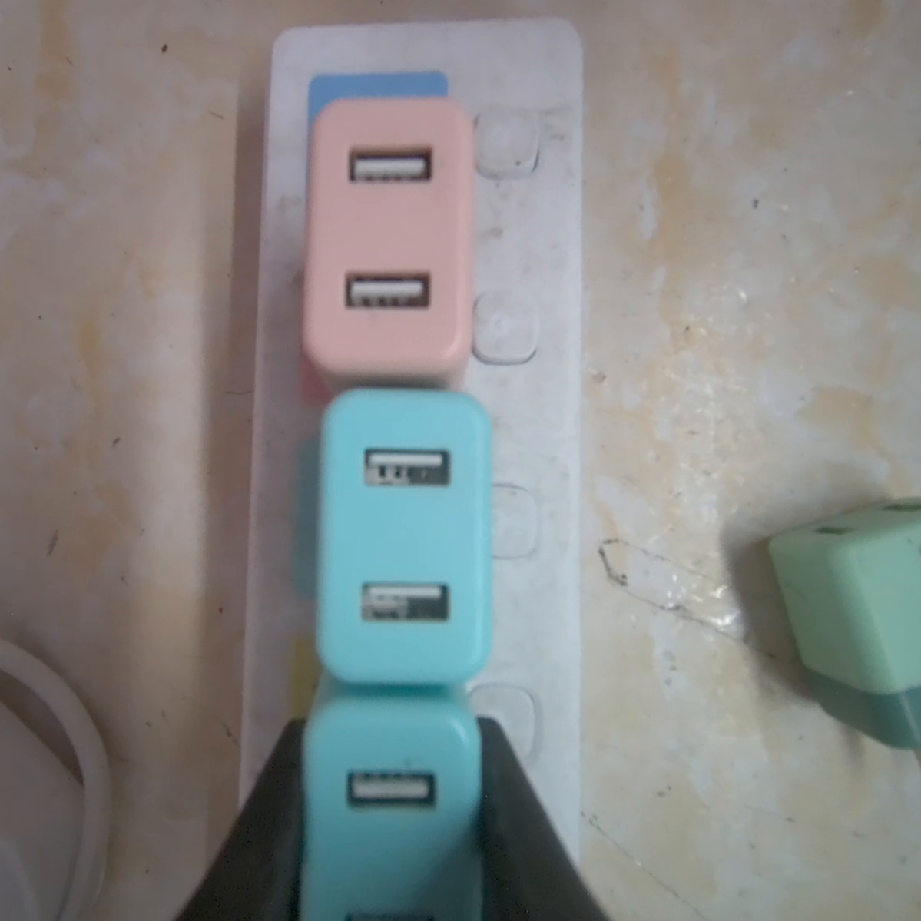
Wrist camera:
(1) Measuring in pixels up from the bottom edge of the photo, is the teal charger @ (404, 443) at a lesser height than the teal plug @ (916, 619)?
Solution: no
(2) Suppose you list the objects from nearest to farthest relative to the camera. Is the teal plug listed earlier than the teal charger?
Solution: no
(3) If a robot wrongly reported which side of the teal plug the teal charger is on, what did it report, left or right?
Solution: right
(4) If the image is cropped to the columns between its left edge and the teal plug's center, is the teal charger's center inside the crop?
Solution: yes
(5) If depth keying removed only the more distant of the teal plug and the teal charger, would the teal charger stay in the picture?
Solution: yes
